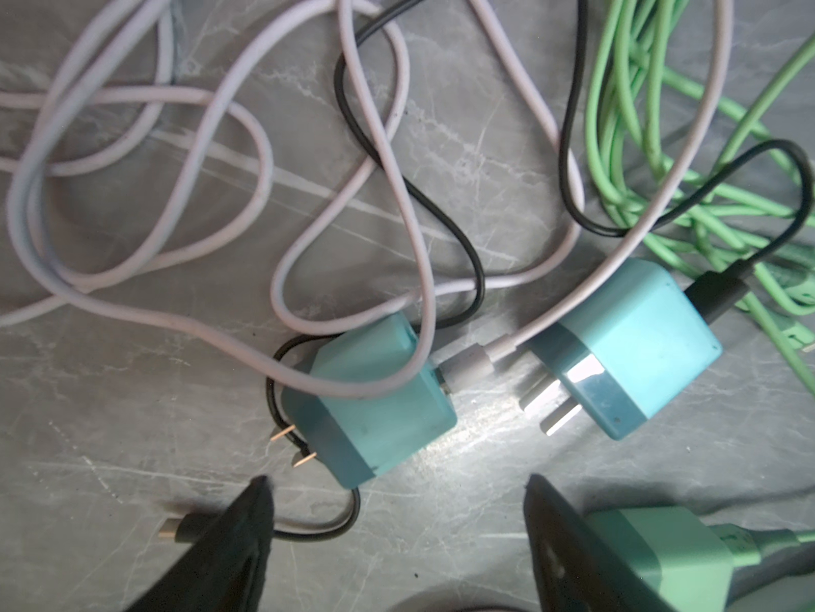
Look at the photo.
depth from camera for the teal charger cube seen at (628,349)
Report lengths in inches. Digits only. 4.2
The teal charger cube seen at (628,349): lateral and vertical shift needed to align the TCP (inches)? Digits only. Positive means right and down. [2.9, -1.0]
